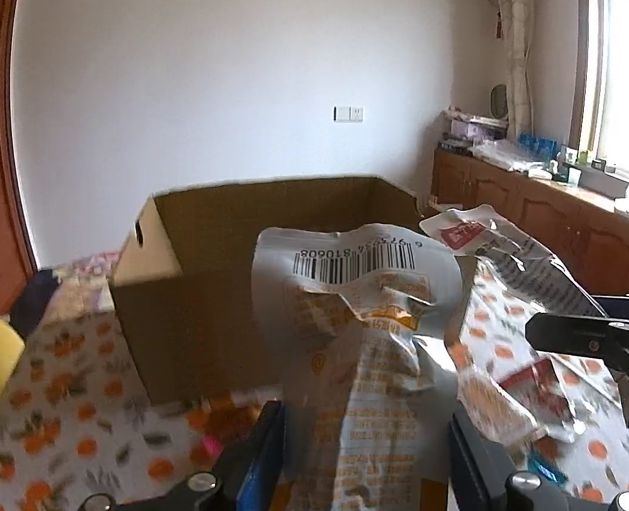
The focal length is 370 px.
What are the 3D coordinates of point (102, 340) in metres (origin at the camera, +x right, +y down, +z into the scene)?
(-0.244, 0.085, 0.363)

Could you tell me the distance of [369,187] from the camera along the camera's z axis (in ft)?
1.634

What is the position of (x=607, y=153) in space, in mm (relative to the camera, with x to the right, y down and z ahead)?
(1506, -626, 1460)

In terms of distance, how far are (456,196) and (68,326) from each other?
6.779 feet

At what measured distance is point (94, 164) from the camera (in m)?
1.728

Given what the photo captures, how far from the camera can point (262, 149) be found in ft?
6.491

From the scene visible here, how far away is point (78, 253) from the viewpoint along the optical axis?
6.155 feet

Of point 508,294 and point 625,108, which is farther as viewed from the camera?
point 625,108

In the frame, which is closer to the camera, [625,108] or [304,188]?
[304,188]

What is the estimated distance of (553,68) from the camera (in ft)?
5.099

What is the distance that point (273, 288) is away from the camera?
0.115m

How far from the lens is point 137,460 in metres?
0.226

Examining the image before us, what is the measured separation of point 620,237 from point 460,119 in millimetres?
1246

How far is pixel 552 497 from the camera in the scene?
53 millimetres

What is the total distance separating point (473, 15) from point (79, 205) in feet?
8.566

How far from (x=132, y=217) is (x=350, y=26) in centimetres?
158.7

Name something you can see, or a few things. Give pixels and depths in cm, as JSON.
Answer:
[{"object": "orange pouch", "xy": [361, 428], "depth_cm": 8.5}]

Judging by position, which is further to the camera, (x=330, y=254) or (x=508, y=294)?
(x=508, y=294)
